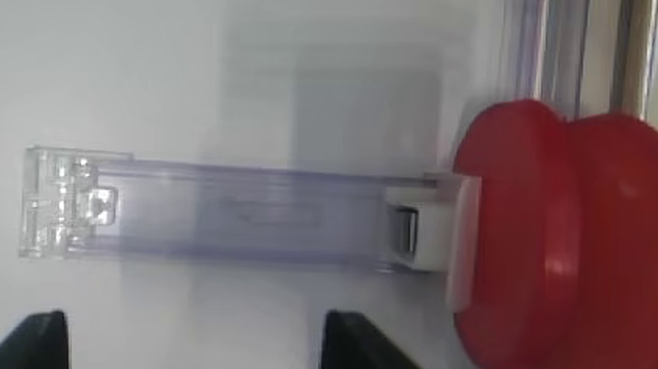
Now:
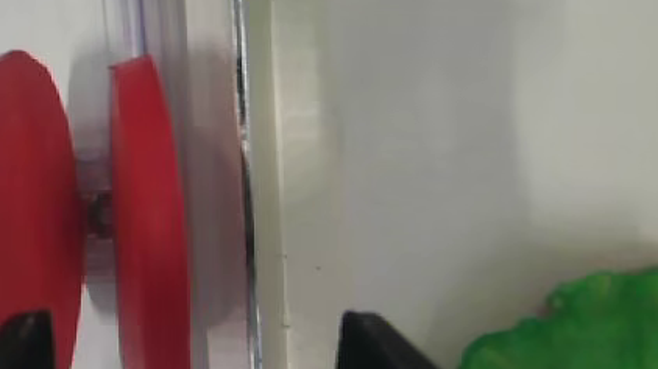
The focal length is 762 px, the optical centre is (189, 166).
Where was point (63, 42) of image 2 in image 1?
[463, 89]
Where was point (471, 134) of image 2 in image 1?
out of view
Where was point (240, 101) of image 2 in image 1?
hidden
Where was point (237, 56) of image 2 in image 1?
hidden
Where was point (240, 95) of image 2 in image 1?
hidden
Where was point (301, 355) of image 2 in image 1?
hidden
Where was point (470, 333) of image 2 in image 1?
out of view
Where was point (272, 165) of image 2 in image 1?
hidden
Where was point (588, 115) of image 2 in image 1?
out of view
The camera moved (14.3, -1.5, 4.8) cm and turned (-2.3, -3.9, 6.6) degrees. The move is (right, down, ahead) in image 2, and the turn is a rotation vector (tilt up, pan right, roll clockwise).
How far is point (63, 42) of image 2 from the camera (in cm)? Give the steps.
Match in image 1: (463, 89)
Lens distortion: small
Without the rotation = (463, 89) rotated by (2.3, 3.9, -6.6) degrees = (512, 20)
Shift in x = 512 - 63 = 449 px
Pixels from centre = 512 - 189 = 323 px
Depth = (focal length · move right - pixels from centre · move ahead) / shift = (762 · 14.3 - 323 · 4.8) / 449 = (10896.6 - 1550.4) / 449 = 9346.2 / 449 = 20.8 cm
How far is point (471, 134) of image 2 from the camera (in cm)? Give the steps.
Match in image 1: out of view, so can't triangulate
Depth by eye ≈ 20.3 cm
